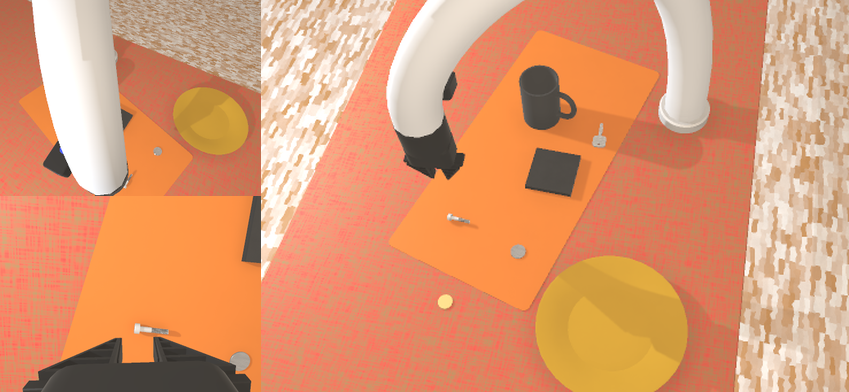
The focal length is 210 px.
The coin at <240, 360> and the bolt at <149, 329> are 11.9 cm apart.
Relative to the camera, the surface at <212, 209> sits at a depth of 21.0 cm.
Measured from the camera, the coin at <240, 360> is 24.4 cm away.
